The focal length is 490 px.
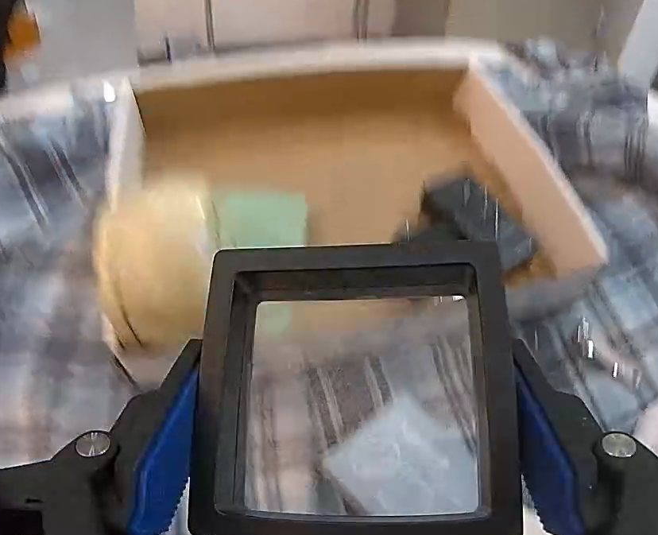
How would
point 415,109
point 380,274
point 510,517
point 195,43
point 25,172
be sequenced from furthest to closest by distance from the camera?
point 195,43
point 415,109
point 25,172
point 380,274
point 510,517

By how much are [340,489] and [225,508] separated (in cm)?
10.5

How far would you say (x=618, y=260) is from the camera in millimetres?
278

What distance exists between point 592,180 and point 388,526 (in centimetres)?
32.2

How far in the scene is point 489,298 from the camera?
101mm

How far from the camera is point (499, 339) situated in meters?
0.10

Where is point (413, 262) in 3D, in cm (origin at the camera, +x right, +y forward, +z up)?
(1.9, 10.7, 0.1)

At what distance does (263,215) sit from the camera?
0.864ft

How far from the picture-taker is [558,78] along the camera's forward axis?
37.8 centimetres

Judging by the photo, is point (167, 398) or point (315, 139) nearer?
point (167, 398)

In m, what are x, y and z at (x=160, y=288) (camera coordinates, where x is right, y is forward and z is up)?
(-0.061, 0.169, -0.009)

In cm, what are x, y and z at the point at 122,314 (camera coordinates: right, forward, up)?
(-7.6, 17.0, -1.9)

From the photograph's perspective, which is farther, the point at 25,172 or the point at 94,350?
the point at 25,172

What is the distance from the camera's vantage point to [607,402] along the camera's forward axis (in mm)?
219

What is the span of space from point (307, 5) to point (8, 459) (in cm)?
167.9

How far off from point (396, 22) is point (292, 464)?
1703 millimetres

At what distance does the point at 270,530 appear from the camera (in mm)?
86

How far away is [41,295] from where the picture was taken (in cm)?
23.3

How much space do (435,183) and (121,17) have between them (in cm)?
220.3

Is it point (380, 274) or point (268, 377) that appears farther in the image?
point (268, 377)

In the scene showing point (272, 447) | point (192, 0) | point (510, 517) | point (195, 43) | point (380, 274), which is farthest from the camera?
point (195, 43)

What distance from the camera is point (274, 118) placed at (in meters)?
0.32

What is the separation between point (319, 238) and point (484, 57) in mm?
284
